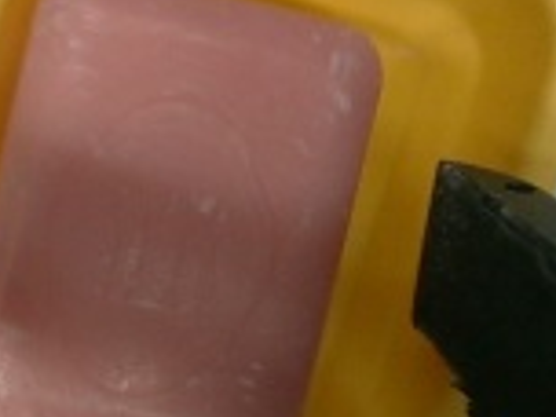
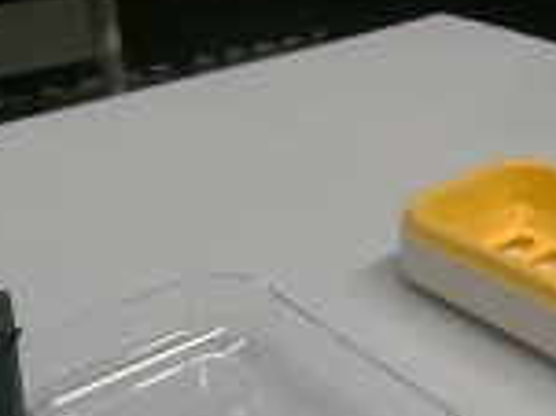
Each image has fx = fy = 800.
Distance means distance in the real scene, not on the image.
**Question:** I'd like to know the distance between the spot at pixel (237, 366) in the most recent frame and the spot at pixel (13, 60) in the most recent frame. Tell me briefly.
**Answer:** About 1684 millimetres apart.

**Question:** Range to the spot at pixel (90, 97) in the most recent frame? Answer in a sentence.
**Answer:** The depth is 2331 millimetres.

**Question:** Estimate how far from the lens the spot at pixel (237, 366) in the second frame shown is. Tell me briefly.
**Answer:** About 295 millimetres from the camera.

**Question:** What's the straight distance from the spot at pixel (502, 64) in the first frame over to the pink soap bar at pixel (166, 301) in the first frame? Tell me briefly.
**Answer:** Close to 66 millimetres.

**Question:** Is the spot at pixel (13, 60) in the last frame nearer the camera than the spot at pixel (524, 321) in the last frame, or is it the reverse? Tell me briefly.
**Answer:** Closer: the spot at pixel (524, 321) in the last frame

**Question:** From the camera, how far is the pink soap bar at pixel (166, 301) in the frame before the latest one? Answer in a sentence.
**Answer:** The pink soap bar at pixel (166, 301) in the frame before the latest one sits about 111 millimetres away.

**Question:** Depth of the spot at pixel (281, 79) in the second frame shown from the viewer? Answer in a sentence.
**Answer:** I'd estimate 598 millimetres.

